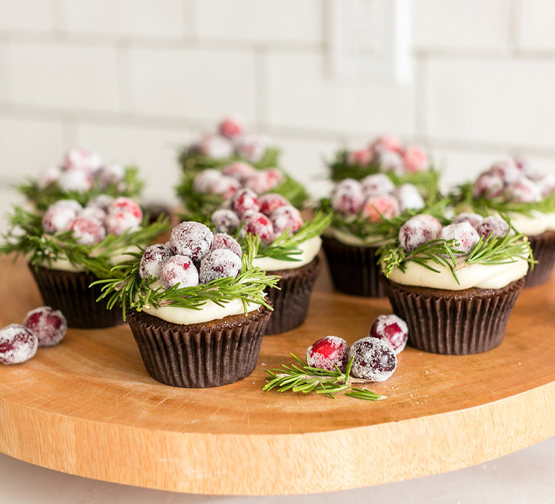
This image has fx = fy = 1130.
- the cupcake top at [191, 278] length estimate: 8 centimeters
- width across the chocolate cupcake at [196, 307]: 7 centimeters
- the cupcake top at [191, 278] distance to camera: 50 centimeters
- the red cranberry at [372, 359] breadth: 2 centimeters
